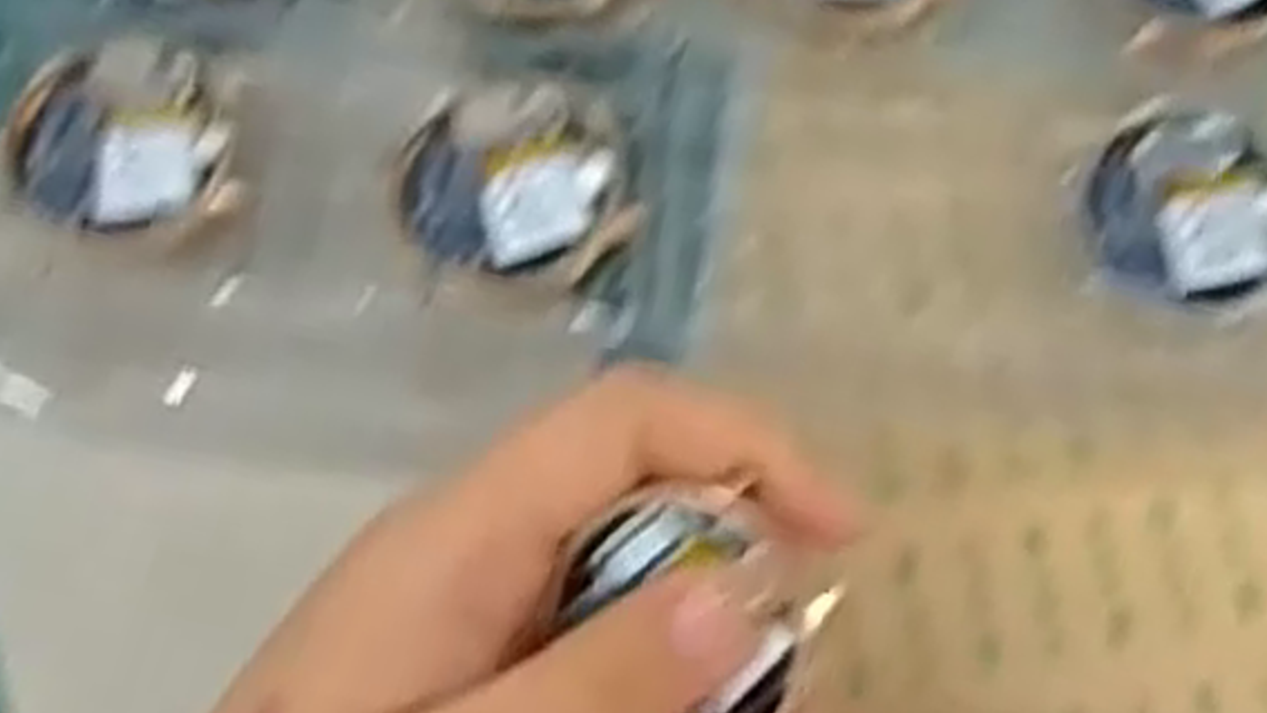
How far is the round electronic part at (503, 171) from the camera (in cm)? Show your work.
Edges: (395, 194), (638, 196)
True span ≈ 4.8 cm
Span in pixels = √((638 − 395)² + (196 − 194)²) = 243 px
Focal length ≈ 1730 px
Depth = focal length × true span ÷ span in pixels = 1730 × 4.8 ÷ 243 = 34.2 cm
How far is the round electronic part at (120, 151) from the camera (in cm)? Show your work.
Edges: (1, 138), (237, 138)
True span ≈ 4.7 cm
Span in pixels = 237 − 1 = 236 px
Depth = focal length × true span ÷ span in pixels = 1730 × 4.7 ÷ 236 = 34.5 cm
